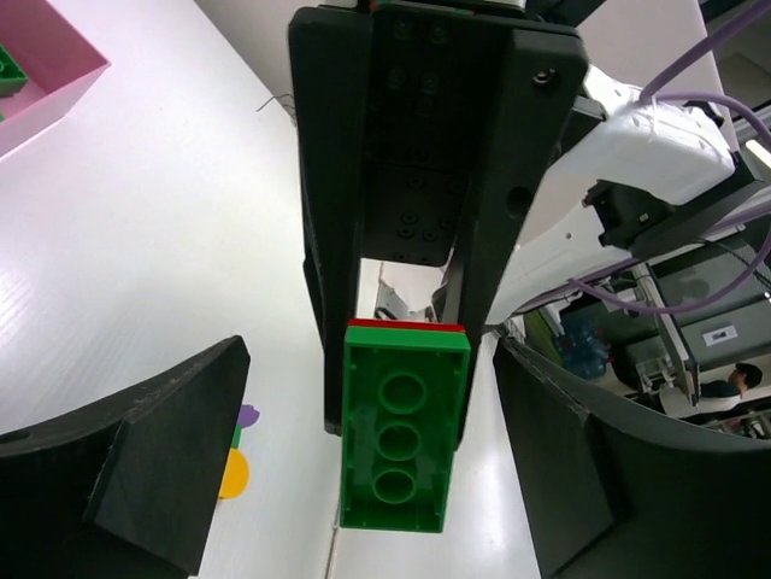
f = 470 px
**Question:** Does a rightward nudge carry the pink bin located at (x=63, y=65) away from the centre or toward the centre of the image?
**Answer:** toward the centre

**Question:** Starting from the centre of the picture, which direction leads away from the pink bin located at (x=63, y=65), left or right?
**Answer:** right

